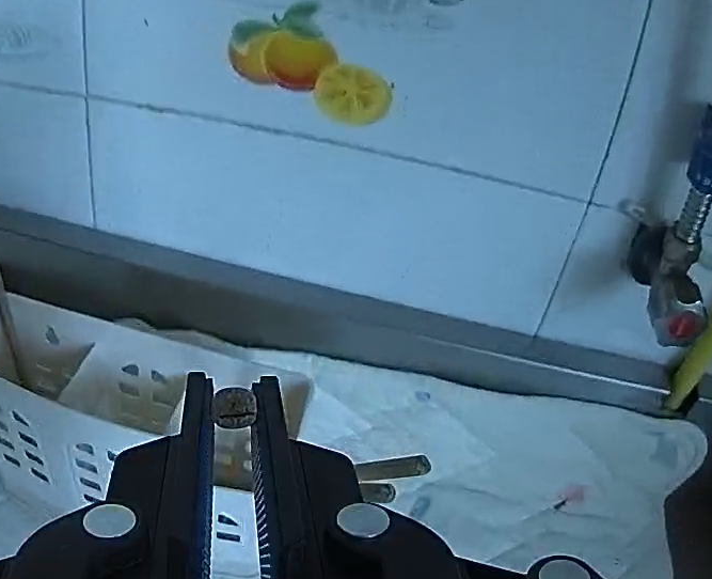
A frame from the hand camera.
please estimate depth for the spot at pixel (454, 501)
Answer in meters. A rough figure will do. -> The camera is 0.47 meters from the spot at pixel (454, 501).
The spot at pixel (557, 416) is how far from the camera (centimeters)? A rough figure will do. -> Looks like 45 centimeters.
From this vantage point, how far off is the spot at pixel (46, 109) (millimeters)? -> The spot at pixel (46, 109) sits about 410 millimeters away.
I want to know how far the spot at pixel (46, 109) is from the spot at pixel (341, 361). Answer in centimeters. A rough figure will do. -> 27 centimeters
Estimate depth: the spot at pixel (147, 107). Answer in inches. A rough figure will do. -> It's 16 inches away.
